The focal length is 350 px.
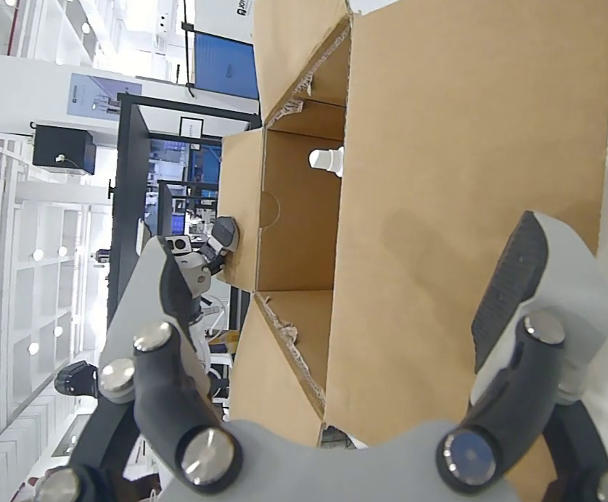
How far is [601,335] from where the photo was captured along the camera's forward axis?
68mm

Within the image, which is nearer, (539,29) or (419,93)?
(539,29)

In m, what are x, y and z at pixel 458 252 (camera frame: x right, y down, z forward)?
(0.065, 0.003, 0.144)

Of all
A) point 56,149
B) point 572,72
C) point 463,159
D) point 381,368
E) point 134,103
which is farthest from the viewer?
point 56,149

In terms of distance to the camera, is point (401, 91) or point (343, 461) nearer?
point (343, 461)

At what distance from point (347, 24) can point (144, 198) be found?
3.666 ft

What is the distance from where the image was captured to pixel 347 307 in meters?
0.197

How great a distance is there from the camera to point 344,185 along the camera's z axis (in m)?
0.193

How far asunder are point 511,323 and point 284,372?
0.814 feet

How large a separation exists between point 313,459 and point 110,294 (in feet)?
3.379

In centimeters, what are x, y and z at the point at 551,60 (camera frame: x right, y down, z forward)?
(8.9, -6.7, 10.6)

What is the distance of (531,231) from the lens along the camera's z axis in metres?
0.082

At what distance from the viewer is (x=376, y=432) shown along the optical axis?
0.186m

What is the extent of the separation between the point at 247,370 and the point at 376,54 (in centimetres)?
35.9

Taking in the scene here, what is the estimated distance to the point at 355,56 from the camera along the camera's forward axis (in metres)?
0.179

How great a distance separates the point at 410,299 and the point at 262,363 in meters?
0.240

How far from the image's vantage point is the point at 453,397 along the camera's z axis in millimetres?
153

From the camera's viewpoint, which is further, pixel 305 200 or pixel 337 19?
pixel 305 200

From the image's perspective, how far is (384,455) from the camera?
0.209 ft

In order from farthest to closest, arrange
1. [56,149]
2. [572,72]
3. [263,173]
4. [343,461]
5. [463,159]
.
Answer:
[56,149] → [263,173] → [463,159] → [572,72] → [343,461]

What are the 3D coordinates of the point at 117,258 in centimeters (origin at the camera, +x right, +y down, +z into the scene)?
(-47.3, 2.3, 97.6)

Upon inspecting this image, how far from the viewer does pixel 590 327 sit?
0.224 ft

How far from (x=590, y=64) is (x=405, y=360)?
146mm
